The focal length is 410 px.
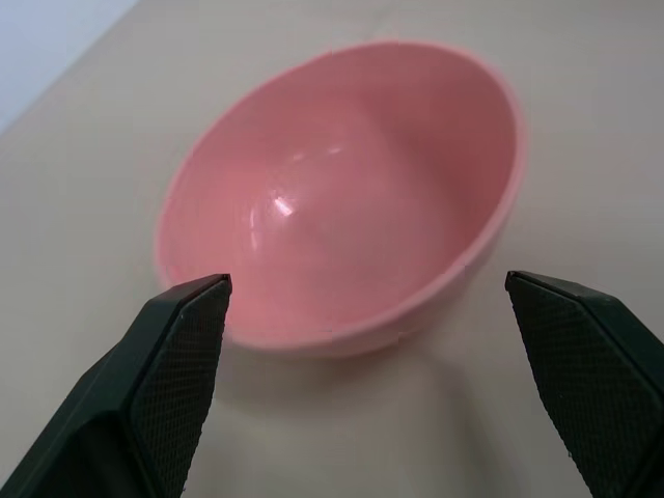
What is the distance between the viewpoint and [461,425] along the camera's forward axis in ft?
0.418

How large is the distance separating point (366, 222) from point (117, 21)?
50.5 cm

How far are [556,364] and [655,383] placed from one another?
2.3cm

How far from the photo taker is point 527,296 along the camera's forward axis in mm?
93

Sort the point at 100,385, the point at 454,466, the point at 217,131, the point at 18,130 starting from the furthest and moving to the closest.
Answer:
the point at 18,130, the point at 217,131, the point at 454,466, the point at 100,385

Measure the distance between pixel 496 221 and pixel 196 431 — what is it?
3.49 inches

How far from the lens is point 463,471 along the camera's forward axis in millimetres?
120

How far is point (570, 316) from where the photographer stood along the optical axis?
0.249 feet

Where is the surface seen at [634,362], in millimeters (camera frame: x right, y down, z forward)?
(46, 17, 62)

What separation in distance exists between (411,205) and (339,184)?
3.8cm

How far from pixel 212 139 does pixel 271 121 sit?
2.9cm

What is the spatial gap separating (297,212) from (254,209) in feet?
0.067

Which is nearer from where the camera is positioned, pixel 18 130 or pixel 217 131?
pixel 217 131

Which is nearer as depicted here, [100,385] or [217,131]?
[100,385]

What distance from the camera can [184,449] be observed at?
0.070 metres

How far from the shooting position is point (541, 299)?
0.087 metres

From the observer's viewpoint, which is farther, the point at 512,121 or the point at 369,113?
the point at 369,113

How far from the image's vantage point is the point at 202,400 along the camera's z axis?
0.258ft

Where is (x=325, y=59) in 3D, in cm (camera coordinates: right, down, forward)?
(-0.3, -8.5, 18.1)

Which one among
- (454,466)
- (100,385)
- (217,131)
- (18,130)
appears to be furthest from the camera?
(18,130)

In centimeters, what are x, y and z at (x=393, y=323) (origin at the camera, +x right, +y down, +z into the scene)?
(1.7, 2.0, 11.5)

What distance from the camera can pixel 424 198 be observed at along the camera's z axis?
0.177 metres

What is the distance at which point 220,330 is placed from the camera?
0.095m
